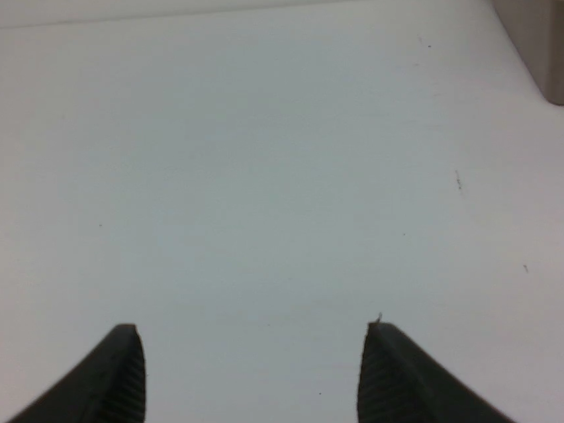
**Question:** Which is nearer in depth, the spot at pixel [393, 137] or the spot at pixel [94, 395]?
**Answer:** the spot at pixel [94, 395]

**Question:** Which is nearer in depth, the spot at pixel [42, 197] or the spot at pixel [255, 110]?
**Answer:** the spot at pixel [42, 197]

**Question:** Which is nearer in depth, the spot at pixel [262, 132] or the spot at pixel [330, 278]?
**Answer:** the spot at pixel [330, 278]

